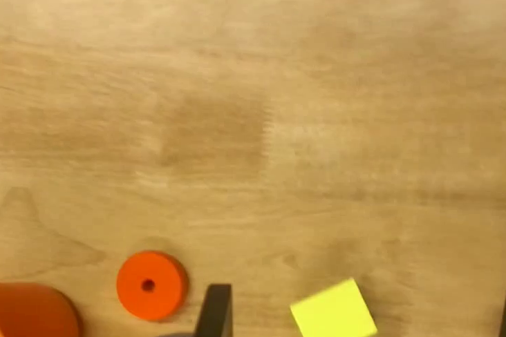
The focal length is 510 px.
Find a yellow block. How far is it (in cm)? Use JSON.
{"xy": [332, 316], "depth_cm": 24.3}
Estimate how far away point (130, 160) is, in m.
0.278
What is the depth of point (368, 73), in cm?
26.5
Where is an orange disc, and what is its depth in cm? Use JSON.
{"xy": [151, 278], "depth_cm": 26.9}
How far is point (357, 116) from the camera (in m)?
0.266
